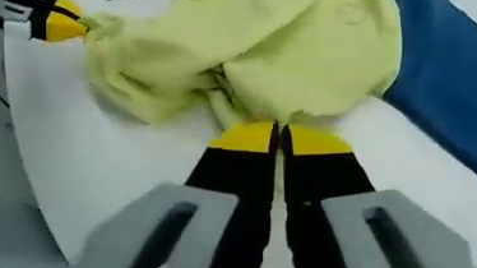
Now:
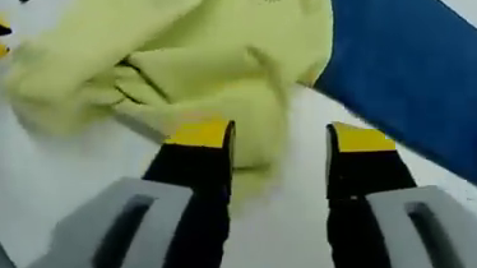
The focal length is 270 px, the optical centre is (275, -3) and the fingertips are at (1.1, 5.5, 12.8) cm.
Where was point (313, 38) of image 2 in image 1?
[384, 58]
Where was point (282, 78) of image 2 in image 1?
[356, 89]
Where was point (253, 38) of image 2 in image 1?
[334, 54]
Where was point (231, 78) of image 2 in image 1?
[312, 87]
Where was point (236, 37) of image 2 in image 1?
[320, 52]
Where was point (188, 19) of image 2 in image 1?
[279, 33]
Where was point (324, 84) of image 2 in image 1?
[391, 96]
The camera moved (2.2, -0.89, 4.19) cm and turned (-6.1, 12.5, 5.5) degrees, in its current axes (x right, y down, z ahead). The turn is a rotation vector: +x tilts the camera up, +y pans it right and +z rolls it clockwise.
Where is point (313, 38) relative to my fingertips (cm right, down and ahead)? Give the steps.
In image 1: (384, 58)
Lens distortion: too large to triangulate
Estimated depth ≈ 19.5 cm
Right of the camera = (x − centre x) × depth ÷ focal length = (313 − 275) × 19.5 ÷ 270 = 2.7 cm
Down from the camera = (y − centre y) × depth ÷ focal length = (38 − (-3)) × 19.5 ÷ 270 = 3.0 cm
Offset = (right, down, depth) − fingertips = (2.7, 3.0, 19.5) − (1.1, 5.5, 12.8) = (1.6, -2.5, 6.7) cm
Between the fingers? no
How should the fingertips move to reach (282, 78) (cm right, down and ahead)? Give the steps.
In image 1: (356, 89)
Lens distortion: too large to triangulate
Estimated depth ≈ 16.8 cm
Right of the camera ≈ 0.5 cm
Down from the camera ≈ 5.2 cm
Offset = (right, down, depth) − fingertips = (0.5, 5.2, 16.8) − (1.1, 5.5, 12.8) = (-0.6, -0.3, 4.0) cm
Between the fingers? no
